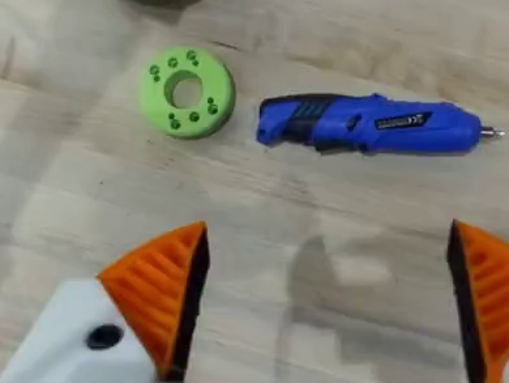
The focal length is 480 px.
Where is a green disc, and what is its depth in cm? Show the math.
Pixel: (179, 64)
Edge pixels: (140, 93), (234, 93)
Apparent span = 234 - 140 = 94 px
Actual span ≈ 9.0 cm
Depth = focal length * actual span / apparent span = 480 * 9.0 / 94 = 46.0 cm
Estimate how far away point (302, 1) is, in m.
0.479
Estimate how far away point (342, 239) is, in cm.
45.9
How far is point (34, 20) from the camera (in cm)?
48.7
